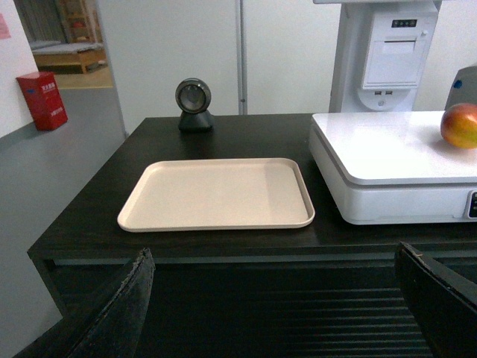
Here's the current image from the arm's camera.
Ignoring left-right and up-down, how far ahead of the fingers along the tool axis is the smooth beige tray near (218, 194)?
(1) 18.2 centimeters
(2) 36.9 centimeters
(2)
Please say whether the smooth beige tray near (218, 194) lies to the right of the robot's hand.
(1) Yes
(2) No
(2)
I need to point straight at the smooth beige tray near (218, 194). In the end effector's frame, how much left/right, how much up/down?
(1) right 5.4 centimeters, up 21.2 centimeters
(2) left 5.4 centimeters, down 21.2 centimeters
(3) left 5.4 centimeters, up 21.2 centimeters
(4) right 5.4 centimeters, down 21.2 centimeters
(2)
